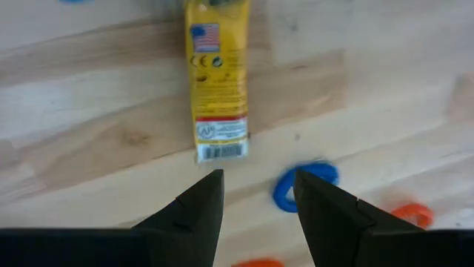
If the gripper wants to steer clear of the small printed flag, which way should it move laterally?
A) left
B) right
B
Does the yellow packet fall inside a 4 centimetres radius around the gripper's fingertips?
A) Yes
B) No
B
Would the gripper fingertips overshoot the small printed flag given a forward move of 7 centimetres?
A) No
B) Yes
B
